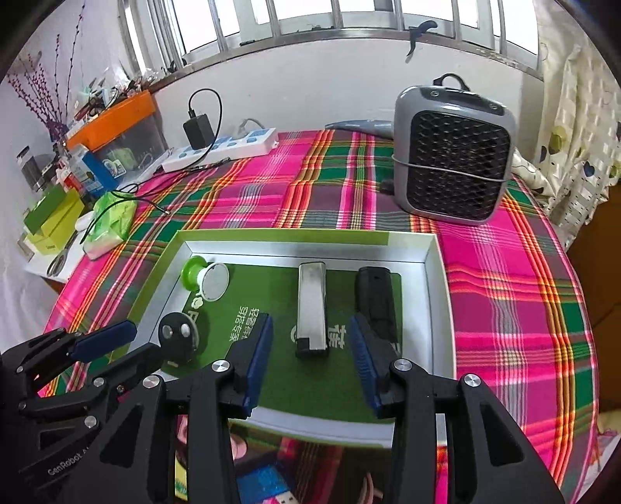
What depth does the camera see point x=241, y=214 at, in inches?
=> Approximately 10.6 in.
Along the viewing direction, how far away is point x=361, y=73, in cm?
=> Its depth is about 39.9 cm.
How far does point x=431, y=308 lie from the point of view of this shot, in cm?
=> 15.9 cm.
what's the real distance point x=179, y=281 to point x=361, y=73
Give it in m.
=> I'd say 0.531 m.
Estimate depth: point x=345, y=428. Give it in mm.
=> About 120 mm.
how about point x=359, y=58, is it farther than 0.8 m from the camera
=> No.
